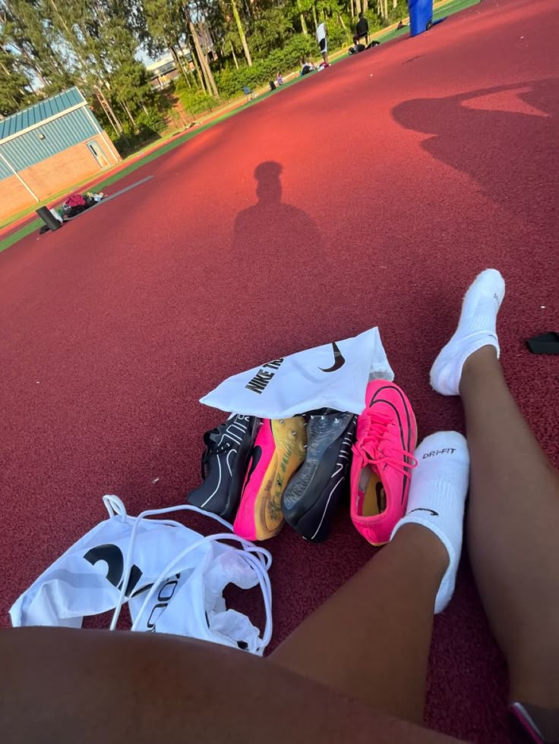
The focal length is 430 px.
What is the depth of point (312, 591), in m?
0.571
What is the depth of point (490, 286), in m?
0.761
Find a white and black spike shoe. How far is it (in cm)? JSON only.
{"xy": [320, 475], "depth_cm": 59.3}
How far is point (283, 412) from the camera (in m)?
0.653
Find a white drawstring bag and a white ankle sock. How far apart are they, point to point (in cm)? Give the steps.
White drawstring bag: at (153, 580), depth ~ 55.2 cm
White ankle sock: at (440, 498), depth ~ 53.4 cm
Offset in the image plane ~ 38.0 cm
Depth offset = 55.2 - 53.4 = 1.8 cm
Straight-line distance = sqrt(offset in the image plane**2 + depth offset**2) = sqrt(38.0**2 + 1.8**2) = 38.0 cm
